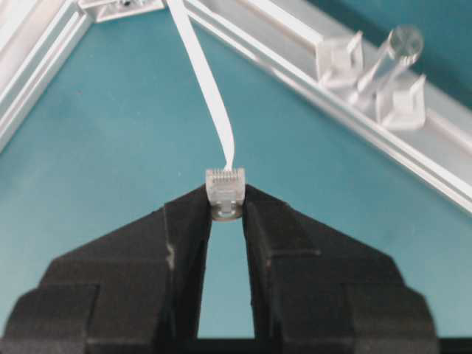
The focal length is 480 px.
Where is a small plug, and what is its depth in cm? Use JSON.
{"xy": [225, 184], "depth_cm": 14.8}
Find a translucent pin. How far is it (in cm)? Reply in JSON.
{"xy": [386, 59], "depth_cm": 18.0}
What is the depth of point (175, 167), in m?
0.250
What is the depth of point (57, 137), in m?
0.253
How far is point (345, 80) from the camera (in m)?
0.211
